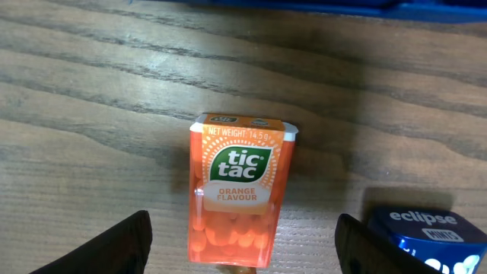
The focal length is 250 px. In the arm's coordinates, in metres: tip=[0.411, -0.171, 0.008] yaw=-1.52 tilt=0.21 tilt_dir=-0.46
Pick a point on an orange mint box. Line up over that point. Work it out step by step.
Orange mint box: pixel (237, 193)
Spot straight below the gripper: (238, 224)
Offset right in the picture: about 0.000 m
Offset up in the picture: about 0.014 m
Picture right, in the arm's axes = (cos(yaw), sin(yaw)) = (cos(-1.52), sin(-1.52)) = (0.051, -0.999)
Picture up, in the arm's axes = (-sin(yaw), cos(yaw)) = (0.999, 0.051)
Move = offset right * picture right + offset up * picture up = 0.000 * (0.051, -0.999) + 0.014 * (0.999, 0.051) = (0.014, 0.001) m
New position = tip + move = (0.411, -0.171) + (0.014, 0.001) = (0.425, -0.170) m
Distance to move = sqrt(0.014^2 + 0.001^2) = 0.014 m
Already lined up (within 0.02 m)? 0.014 < 0.02, so yes
